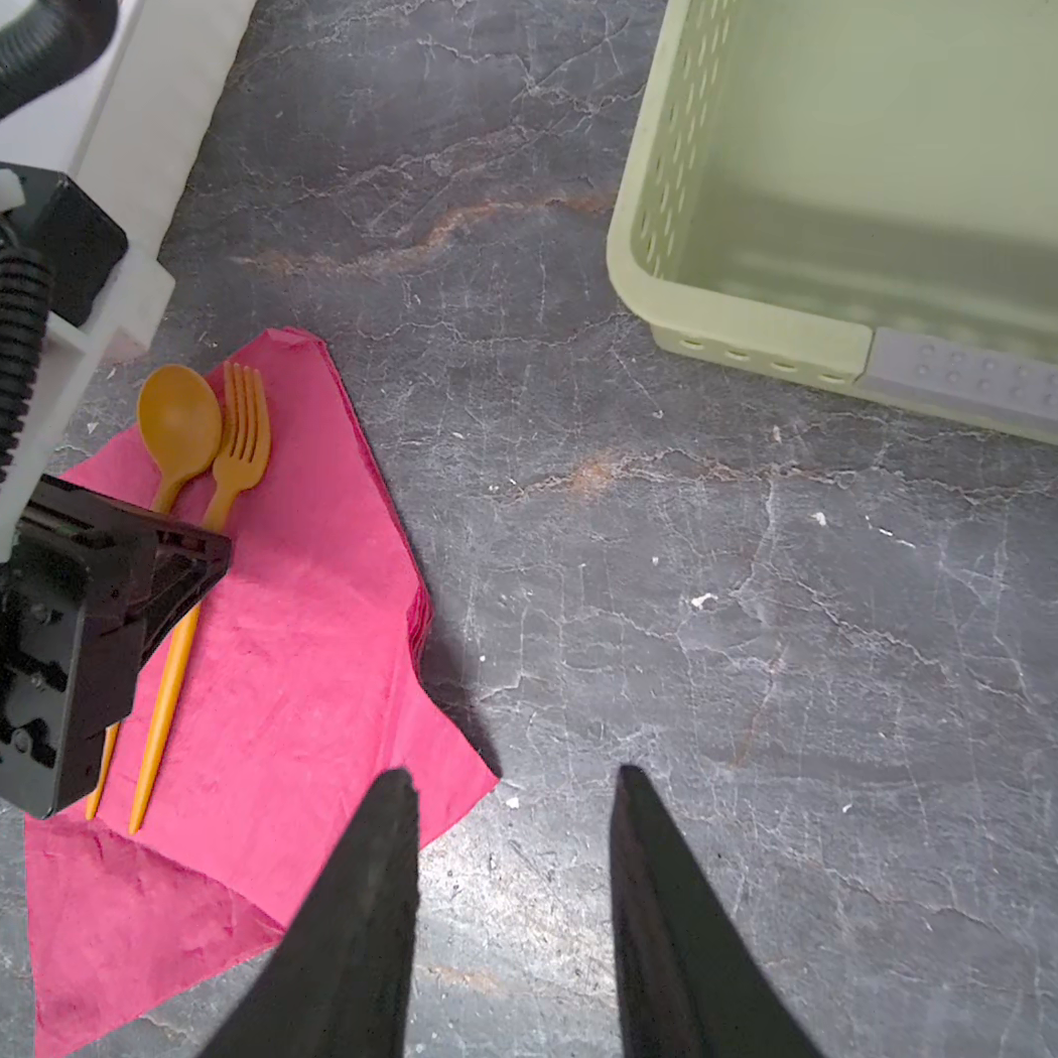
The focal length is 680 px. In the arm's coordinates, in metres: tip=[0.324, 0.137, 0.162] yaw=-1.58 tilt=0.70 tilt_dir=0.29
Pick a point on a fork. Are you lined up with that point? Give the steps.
Fork: at (243, 438)
Where the gripper would land if lowered vertically: (607, 671)
Error right in the picture ≈ -0.144 m
Error up in the picture ≈ 0.084 m
Picture right, in the arm's axes = (cos(yaw), sin(yaw)) = (cos(-1.58), sin(-1.58)) = (-0.009, -1.000)
Picture up, in the arm's axes = (-sin(yaw), cos(yaw)) = (1.000, -0.009)
Move = error right × picture right + error up × picture up = -0.144 × (-0.009, -1.000) + 0.084 × (1.000, -0.009) = (0.085, 0.143) m
Target = tip + move = (0.324, 0.137) + (0.085, 0.143) = (0.409, 0.280) m
Distance to move = √(0.085² + 0.143²) = 0.166 m
Lined up (within 0.02 m)? 0.166 ≥ 0.02, so no
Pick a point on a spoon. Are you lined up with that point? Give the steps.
Spoon: at (179, 423)
Where the gripper would land if lowered vertically: (607, 671)
Error right in the picture ≈ -0.169 m
Error up in the picture ≈ 0.089 m
Picture right, in the arm's axes = (cos(yaw), sin(yaw)) = (cos(-1.58), sin(-1.58)) = (-0.009, -1.000)
Picture up, in the arm's axes = (-sin(yaw), cos(yaw)) = (1.000, -0.009)
Move = error right × picture right + error up × picture up = -0.169 × (-0.009, -1.000) + 0.089 × (1.000, -0.009) = (0.091, 0.168) m
Target = tip + move = (0.324, 0.137) + (0.091, 0.168) = (0.415, 0.305) m
Distance to move = √(0.091² + 0.168²) = 0.191 m
Lined up (within 0.02 m)? 0.191 ≥ 0.02, so no
